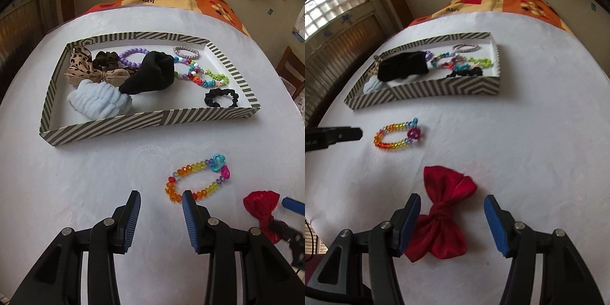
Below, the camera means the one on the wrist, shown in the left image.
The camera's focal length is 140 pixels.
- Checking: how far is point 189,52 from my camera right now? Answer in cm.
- 27.2 centimeters.
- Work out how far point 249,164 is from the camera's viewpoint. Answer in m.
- 0.188 meters.
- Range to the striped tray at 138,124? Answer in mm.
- 169 millimeters.
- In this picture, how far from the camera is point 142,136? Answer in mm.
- 179 millimeters.
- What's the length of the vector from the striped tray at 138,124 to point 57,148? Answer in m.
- 0.111 meters.
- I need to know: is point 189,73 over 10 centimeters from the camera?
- Yes.
